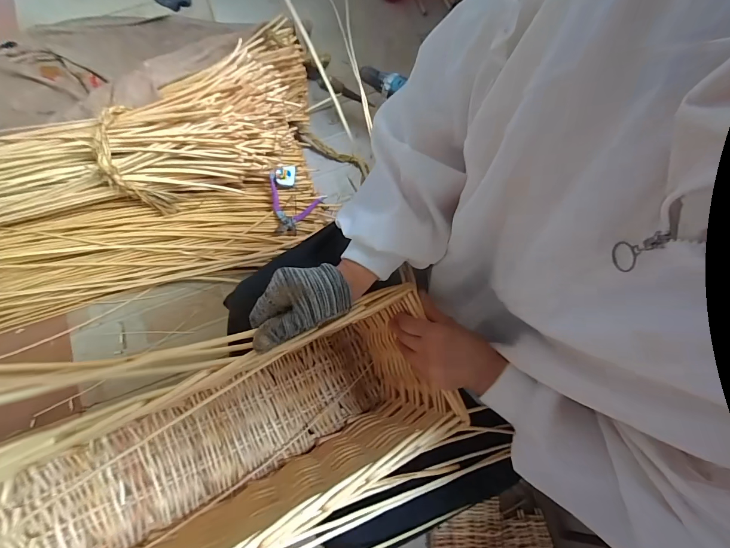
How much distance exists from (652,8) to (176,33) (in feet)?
4.721

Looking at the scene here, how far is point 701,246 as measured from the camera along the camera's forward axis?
18.3 centimetres

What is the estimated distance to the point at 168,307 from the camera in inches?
35.48

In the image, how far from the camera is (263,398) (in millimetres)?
507

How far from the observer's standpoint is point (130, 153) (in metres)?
0.771

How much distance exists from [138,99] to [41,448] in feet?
3.018

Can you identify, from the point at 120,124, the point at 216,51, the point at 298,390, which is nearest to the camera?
the point at 298,390

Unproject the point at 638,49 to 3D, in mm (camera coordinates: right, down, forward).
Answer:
(133, -109, 164)

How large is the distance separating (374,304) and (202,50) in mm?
1020

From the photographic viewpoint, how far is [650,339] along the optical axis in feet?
0.714

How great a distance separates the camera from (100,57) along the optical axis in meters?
1.107

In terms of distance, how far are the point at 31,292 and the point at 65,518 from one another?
750 mm

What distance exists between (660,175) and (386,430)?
382 millimetres

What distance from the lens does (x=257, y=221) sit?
88.8cm

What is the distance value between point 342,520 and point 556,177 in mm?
365

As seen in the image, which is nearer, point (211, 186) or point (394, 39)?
point (211, 186)

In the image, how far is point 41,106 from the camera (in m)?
1.069

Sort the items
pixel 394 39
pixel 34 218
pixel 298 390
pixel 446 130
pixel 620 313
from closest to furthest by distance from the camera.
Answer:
pixel 620 313, pixel 446 130, pixel 298 390, pixel 34 218, pixel 394 39

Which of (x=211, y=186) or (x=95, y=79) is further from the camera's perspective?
(x=95, y=79)

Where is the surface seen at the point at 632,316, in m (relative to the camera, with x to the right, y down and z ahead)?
(0.180, 0.028, 0.228)

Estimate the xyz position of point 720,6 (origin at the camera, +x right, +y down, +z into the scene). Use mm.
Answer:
(149, -112, 142)

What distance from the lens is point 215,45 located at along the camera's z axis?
3.272ft

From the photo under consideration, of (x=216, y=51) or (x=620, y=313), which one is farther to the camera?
(x=216, y=51)
